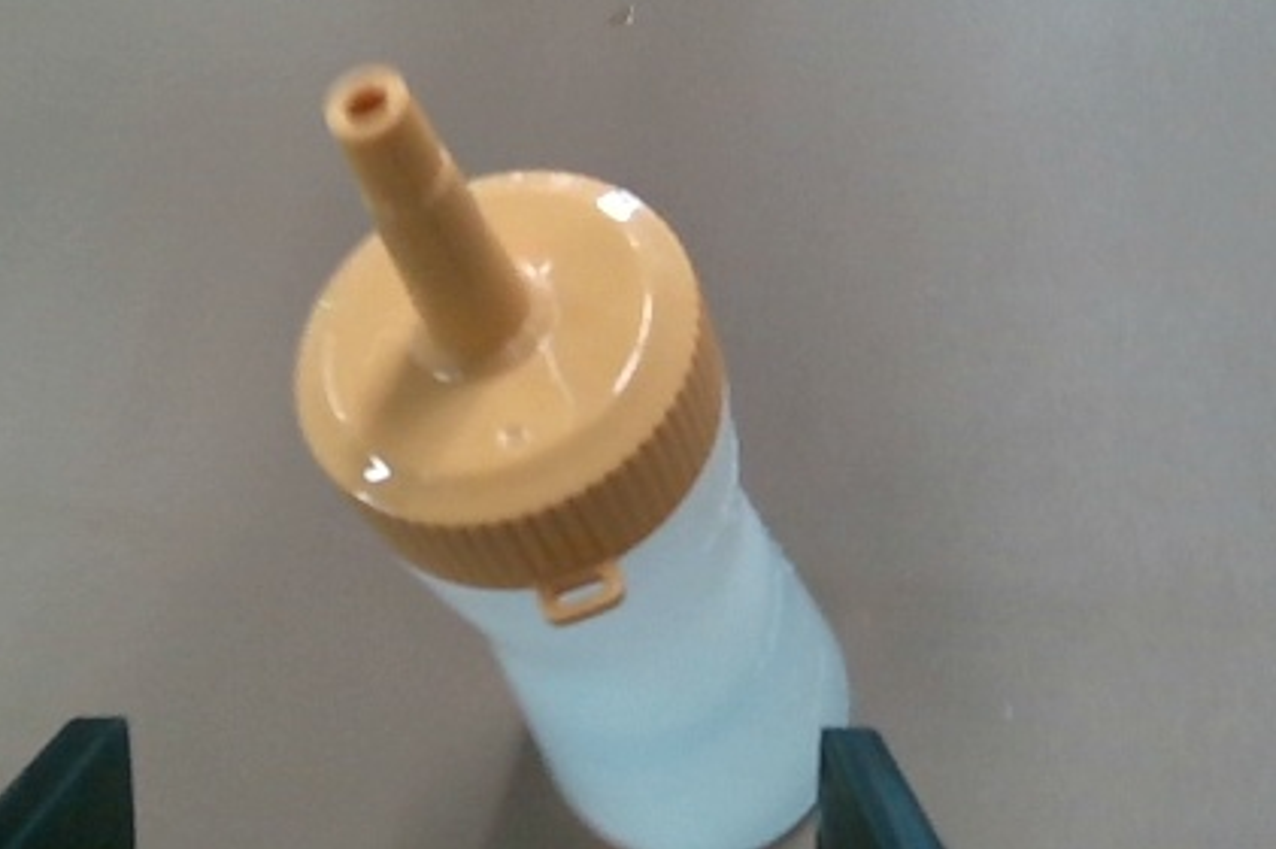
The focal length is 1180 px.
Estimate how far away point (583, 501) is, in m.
0.133
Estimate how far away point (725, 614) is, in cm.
18.3
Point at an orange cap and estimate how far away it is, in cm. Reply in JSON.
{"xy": [510, 362], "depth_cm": 13.7}
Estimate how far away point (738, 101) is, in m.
0.376
